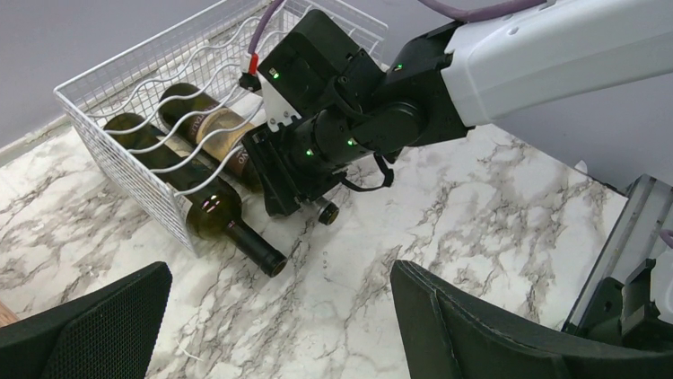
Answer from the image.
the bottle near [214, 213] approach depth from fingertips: 21 cm.
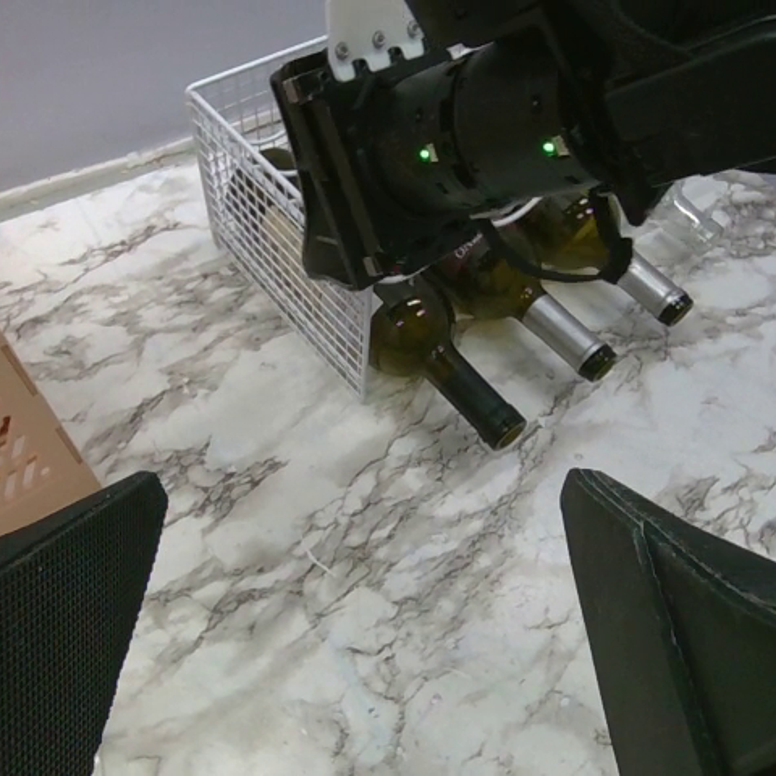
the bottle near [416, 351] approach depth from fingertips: 24 cm.
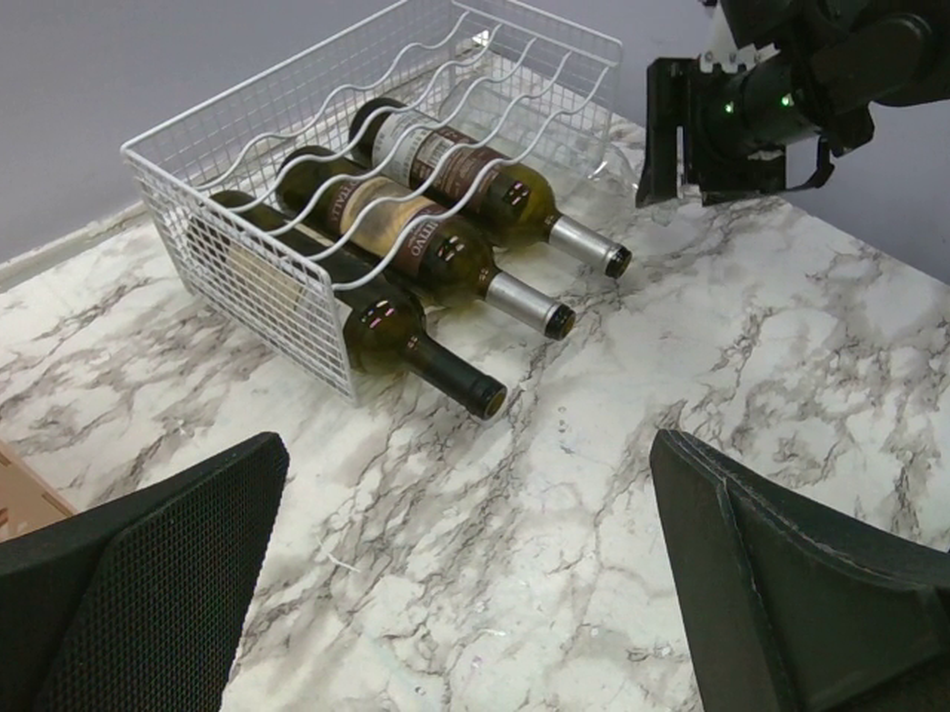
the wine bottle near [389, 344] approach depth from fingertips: 23 cm.
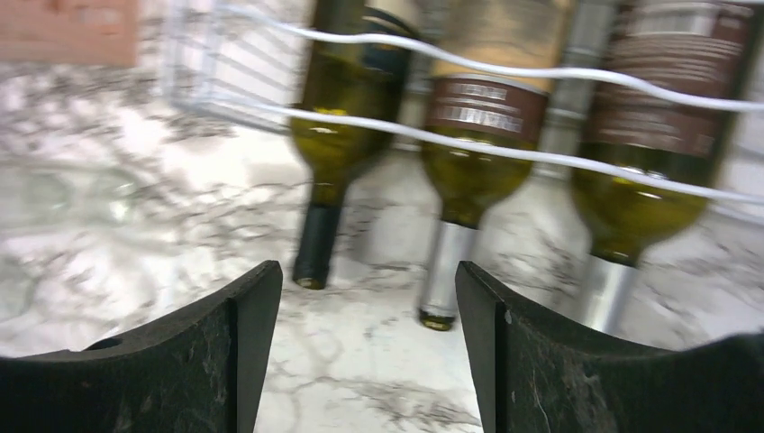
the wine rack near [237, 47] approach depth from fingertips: 24 cm.
